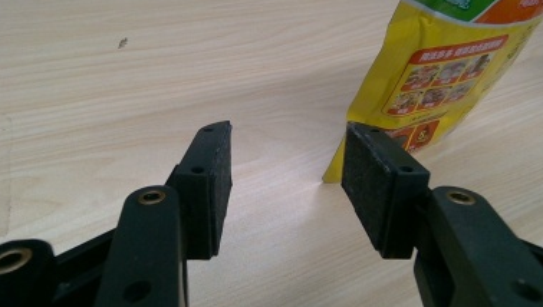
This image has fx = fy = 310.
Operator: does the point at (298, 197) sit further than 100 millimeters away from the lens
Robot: yes
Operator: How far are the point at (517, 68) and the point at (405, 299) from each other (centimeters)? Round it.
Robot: 28
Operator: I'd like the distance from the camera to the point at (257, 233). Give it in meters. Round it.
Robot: 0.17
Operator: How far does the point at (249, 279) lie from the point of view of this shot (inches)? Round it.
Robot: 6
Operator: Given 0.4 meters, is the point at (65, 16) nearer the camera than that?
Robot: yes
